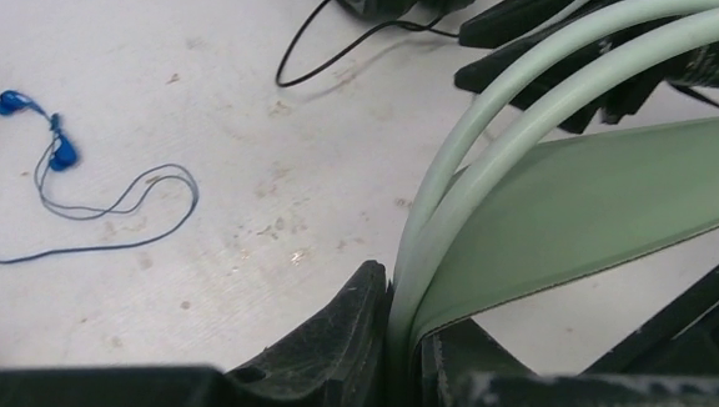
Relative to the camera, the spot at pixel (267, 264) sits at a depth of 47 cm.
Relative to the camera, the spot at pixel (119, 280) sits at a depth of 46 cm.
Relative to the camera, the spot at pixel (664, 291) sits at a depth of 50 cm.
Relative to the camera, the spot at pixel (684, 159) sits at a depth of 10 cm.
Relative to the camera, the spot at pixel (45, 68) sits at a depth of 49 cm.
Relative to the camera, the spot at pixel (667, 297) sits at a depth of 50 cm.
